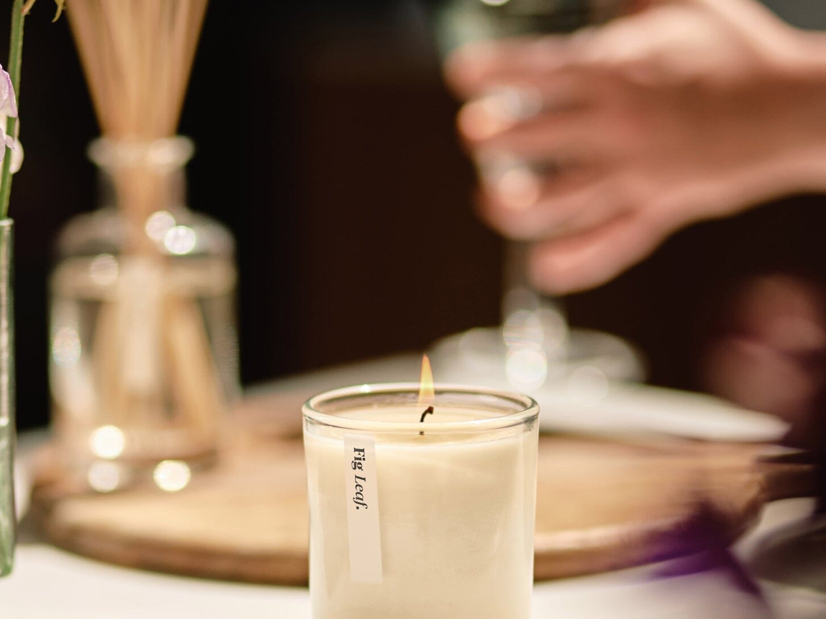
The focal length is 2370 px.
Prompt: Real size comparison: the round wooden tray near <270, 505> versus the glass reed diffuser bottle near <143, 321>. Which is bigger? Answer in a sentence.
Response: The round wooden tray is bigger.

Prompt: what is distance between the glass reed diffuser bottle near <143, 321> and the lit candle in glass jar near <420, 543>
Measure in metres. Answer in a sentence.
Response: The distance is about 0.367 metres.

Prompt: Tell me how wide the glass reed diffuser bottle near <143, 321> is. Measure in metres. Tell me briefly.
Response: Around 0.080 metres across.

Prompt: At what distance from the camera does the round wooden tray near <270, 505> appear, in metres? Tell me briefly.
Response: Roughly 0.943 metres.

